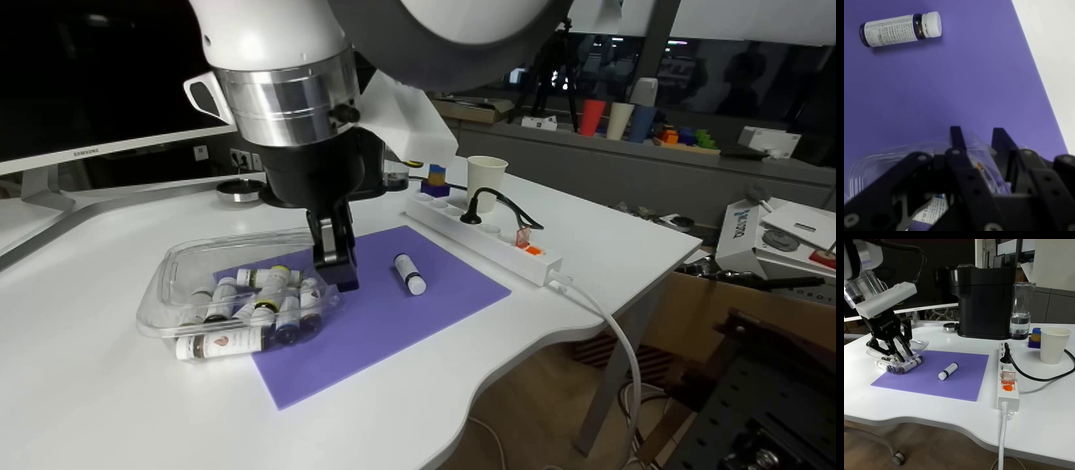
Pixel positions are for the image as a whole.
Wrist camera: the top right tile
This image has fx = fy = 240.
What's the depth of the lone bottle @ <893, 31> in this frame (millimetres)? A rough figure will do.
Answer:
Maybe 223mm.
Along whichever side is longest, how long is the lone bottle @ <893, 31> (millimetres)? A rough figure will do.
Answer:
Looks like 81mm.
